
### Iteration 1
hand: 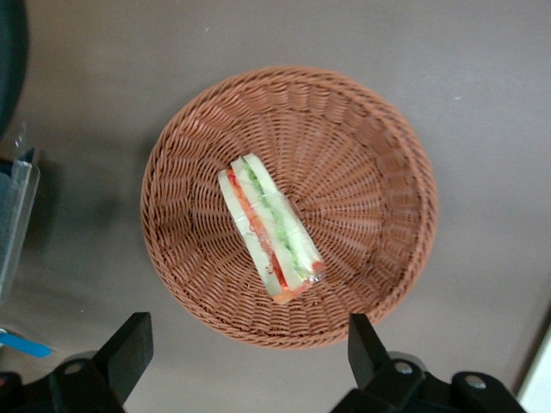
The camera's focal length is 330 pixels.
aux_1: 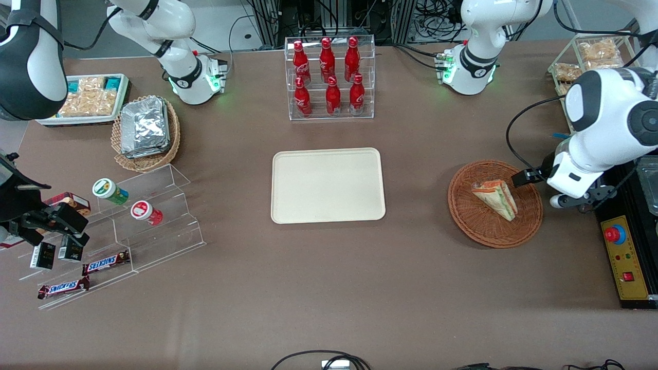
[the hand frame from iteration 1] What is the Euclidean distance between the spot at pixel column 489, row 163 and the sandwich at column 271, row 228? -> 25.4 centimetres

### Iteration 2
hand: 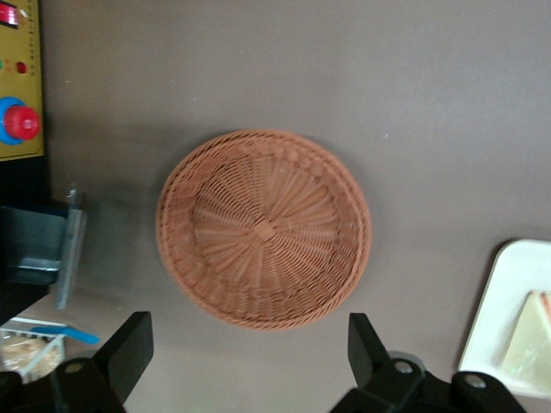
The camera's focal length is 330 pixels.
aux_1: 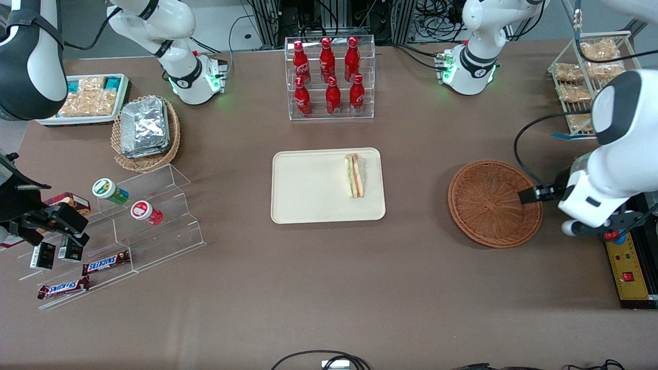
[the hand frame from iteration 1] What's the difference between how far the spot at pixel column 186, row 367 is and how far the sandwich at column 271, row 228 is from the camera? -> 16.0 centimetres
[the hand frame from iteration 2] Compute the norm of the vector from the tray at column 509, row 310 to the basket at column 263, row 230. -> 39.9 centimetres
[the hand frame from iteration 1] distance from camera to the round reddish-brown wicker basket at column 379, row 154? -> 34.1 centimetres
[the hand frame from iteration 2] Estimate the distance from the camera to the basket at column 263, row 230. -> 49.0 centimetres
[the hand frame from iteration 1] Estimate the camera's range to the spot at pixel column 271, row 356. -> 44.0 centimetres
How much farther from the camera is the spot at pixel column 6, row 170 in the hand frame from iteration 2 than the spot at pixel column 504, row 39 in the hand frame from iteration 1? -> 9.5 centimetres
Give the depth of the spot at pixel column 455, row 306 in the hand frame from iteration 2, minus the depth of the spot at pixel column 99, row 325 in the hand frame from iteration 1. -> 8.1 centimetres
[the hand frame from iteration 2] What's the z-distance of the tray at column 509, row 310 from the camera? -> 51.1 centimetres
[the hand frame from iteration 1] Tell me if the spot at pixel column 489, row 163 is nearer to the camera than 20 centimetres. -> no
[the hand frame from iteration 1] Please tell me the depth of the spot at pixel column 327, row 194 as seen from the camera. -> 35.7 centimetres
